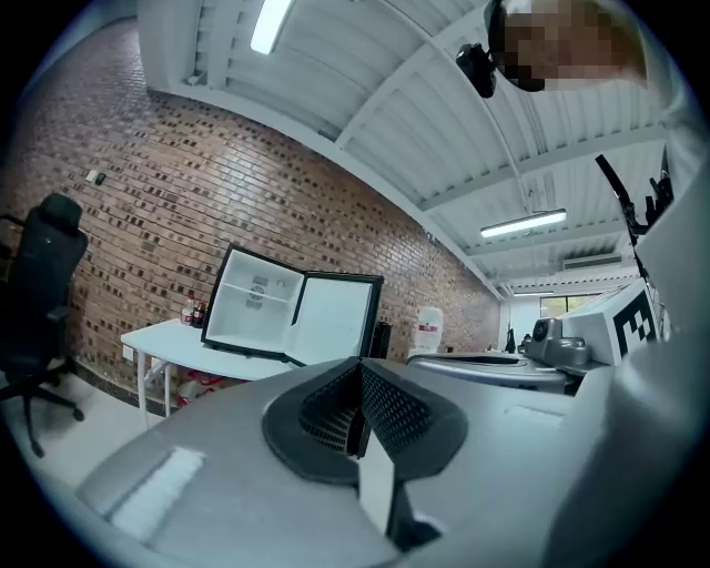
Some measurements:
closer to camera: the surface at [434, 277] or the surface at [321, 139]? Reply in plain English. -> Looks like the surface at [321, 139].
Kindly provide the distance between the surface at [326, 291] and the surface at [447, 350]. (Unit: feet) Reply in plain English. -> That's roughly 8.3 feet.
How far is the surface at [326, 291] from me, looking through this camera, in feet? Reply in plain English. -> It's roughly 2.4 feet from the lens.
